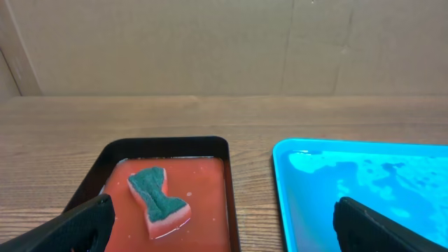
The gap from the gripper tips to the sponge is around 7 inches.
